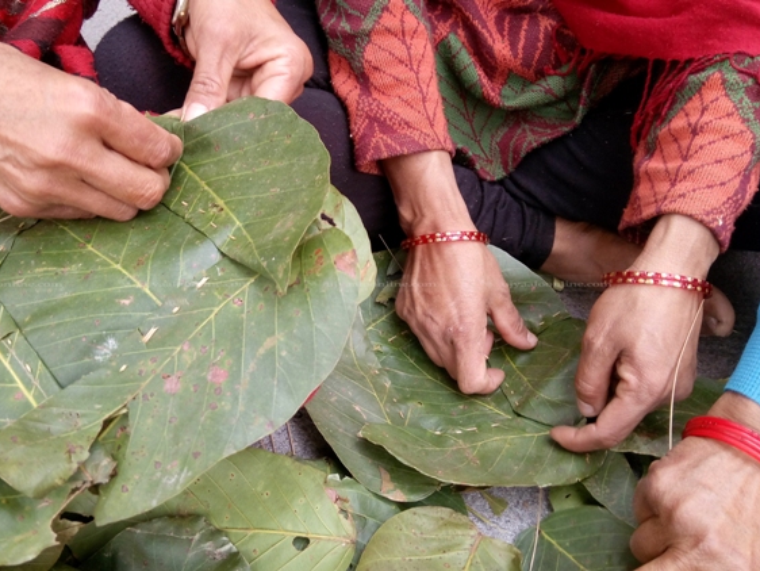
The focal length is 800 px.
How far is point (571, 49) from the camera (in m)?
0.653
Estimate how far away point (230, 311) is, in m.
0.417
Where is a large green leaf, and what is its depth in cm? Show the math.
Position in the image: (191, 375)
Edges: (15, 486), (353, 275)
Apparent span = √((353 − 15)² + (486 − 275)²) = 398 px
Physical span ≈ 20.1 cm
Distance = focal length × physical span / apparent span = 800 × 20.1 / 398 = 40.4 cm
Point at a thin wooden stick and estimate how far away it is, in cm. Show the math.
Position in the image: (676, 376)
Edges: (668, 451), (701, 302)
Apparent span = √((701 − 668)² + (451 − 302)²) = 153 px
Physical span ≈ 9.9 cm
Distance = focal length × physical span / apparent span = 800 × 9.9 / 153 = 51.8 cm
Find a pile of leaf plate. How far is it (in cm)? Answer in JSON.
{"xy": [93, 338], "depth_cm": 42.1}
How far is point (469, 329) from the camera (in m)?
0.603
